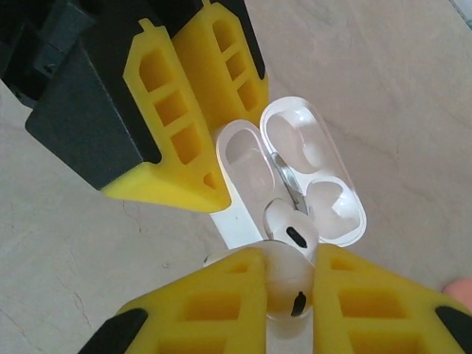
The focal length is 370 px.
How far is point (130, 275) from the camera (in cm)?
31.3
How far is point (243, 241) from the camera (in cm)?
13.1
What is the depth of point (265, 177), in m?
0.131
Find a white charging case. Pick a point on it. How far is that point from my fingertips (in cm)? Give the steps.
Where the fingertips would meet: at (288, 268), depth ~ 9.3 cm
White charging case: at (292, 131), depth ~ 13.3 cm
Forward = object depth - fingertip depth = 13.3 - 9.3 = 4.0 cm
Right of the fingertips ~ 0.2 cm
Down from the fingertips ~ -3.4 cm
Distance = sqrt(forward**2 + right**2 + down**2) = sqrt(4.0**2 + 0.2**2 + (-3.4)**2) = 5.3 cm
